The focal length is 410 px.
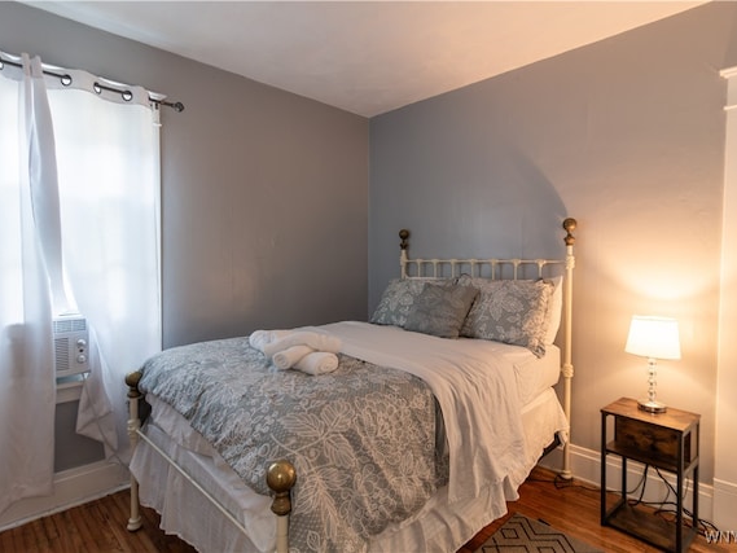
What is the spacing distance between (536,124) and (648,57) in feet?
2.18

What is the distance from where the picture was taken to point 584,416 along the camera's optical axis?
257 centimetres

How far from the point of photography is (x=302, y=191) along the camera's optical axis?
132 inches

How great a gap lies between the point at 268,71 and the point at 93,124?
1194mm

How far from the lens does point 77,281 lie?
87.8 inches

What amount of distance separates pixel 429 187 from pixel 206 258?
183 centimetres

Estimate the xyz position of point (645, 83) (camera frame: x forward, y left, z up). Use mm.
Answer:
(2299, -1551, 1080)

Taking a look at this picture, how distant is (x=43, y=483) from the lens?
2132 mm

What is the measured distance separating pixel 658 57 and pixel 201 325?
317 centimetres

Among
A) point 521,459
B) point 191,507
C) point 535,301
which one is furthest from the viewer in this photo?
point 535,301

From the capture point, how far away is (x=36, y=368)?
211cm

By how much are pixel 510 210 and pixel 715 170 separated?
1106 millimetres

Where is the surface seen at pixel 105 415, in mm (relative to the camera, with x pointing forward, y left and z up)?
(2324, 1490, -785)

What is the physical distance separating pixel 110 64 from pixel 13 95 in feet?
1.80

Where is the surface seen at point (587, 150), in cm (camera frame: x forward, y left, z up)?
(253, -135, 77)

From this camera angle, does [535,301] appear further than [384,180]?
No

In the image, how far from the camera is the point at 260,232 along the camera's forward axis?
10.2 feet

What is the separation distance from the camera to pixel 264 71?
2.90m

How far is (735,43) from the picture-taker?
6.61ft

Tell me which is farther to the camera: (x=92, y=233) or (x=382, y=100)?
(x=382, y=100)

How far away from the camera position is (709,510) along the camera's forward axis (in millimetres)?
2089

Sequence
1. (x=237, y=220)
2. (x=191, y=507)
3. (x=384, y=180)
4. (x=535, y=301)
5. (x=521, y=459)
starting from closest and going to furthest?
(x=191, y=507) < (x=521, y=459) < (x=535, y=301) < (x=237, y=220) < (x=384, y=180)
